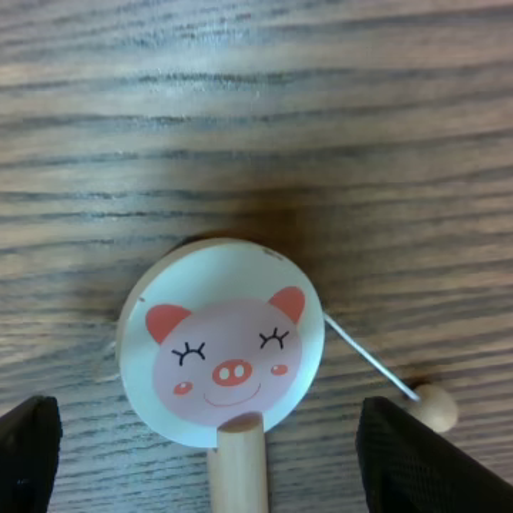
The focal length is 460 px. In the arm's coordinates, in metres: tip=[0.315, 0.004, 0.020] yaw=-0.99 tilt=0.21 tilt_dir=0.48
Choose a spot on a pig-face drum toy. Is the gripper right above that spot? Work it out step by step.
Pig-face drum toy: pixel (260, 351)
Spot straight below the gripper: (199, 395)
Error right in the image ≈ 0.013 m
Error up in the image ≈ 0.011 m
Image right, in the arm's axes = (cos(yaw), sin(yaw)) = (cos(-0.99), sin(-0.99)) = (0.549, -0.836)
Image up, in the arm's axes = (-sin(yaw), cos(yaw)) = (0.836, 0.549)
Move = error right * image right + error up * image up = 0.013 * (0.549, -0.836) + 0.011 * (0.836, 0.549) = (0.016, -0.005) m
New position = tip + move = (0.315, 0.004) + (0.016, -0.005) = (0.331, -0.001) m
Distance to move = sqrt(0.016^2 + (-0.005)^2) = 0.017 m
Lined up (within 0.02 m)? 0.017 < 0.02, so yes
